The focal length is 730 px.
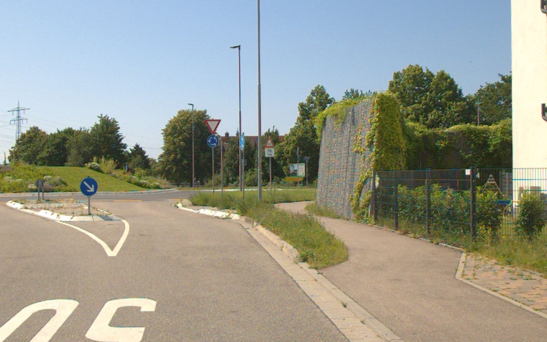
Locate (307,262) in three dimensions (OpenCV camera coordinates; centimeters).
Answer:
(58, 150, 1257)

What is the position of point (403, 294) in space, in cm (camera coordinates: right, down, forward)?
(166, 150, 932)

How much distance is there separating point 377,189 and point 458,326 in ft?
44.7

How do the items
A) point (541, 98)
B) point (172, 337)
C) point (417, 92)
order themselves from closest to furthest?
point (172, 337) < point (541, 98) < point (417, 92)

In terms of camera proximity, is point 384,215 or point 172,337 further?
point 384,215

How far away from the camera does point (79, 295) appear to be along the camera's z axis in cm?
923

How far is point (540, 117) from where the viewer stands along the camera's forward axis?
20.6 metres

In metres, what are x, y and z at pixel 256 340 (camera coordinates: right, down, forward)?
(-0.16, 1.53, 6.89)

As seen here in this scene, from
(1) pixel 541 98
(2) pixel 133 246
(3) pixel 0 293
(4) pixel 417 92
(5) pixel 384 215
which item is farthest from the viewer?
(4) pixel 417 92

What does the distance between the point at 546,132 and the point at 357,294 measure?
13.0 m

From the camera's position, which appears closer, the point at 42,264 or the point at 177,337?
the point at 177,337

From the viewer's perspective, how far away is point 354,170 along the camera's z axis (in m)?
24.4

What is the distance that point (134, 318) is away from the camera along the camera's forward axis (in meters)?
7.76

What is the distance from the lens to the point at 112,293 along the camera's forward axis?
933cm

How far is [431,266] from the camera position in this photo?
11895mm

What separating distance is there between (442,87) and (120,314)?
69.0 meters

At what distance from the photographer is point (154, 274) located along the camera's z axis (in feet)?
36.4

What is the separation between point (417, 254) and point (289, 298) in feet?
16.0

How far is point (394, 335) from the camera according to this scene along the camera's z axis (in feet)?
22.8

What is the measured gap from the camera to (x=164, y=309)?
8274 mm

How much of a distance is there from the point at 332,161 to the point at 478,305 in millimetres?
19242

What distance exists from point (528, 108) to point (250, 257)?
1151cm

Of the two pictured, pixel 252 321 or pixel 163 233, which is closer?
pixel 252 321
